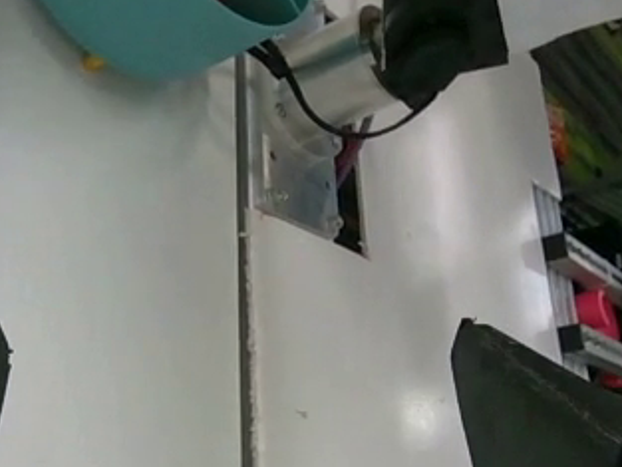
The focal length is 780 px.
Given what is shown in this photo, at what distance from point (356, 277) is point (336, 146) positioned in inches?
3.68

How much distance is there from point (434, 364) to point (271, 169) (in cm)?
21.9

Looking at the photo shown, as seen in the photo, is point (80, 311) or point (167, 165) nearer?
point (80, 311)

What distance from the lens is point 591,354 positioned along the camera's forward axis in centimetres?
87.8

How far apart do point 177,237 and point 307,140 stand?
5.59 inches

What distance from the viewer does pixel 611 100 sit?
17.152 feet

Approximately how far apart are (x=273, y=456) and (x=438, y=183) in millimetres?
353

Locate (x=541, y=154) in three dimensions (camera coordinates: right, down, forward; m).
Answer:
(0.284, -0.098, 0.986)

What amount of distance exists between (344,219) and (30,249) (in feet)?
0.884

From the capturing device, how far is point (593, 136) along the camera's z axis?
4.654 m

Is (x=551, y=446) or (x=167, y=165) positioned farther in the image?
(x=167, y=165)

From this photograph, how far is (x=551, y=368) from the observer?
0.383ft

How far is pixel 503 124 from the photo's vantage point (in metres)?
0.905

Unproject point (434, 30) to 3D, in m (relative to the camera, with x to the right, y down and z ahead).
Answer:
(0.068, -0.113, 0.442)

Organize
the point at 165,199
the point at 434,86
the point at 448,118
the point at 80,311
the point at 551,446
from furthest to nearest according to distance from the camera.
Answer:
the point at 448,118, the point at 434,86, the point at 165,199, the point at 80,311, the point at 551,446

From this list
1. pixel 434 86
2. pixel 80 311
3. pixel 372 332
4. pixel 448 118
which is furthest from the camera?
pixel 448 118

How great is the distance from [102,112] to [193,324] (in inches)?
4.82

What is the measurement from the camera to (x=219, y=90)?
49.2 cm

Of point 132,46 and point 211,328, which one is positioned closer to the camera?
point 132,46

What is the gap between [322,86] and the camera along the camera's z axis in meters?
0.506

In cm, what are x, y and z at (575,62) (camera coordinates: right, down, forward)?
(158.4, -102.8, 480.2)

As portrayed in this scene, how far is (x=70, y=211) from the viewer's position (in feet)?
1.205

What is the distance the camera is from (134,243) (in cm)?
39.5
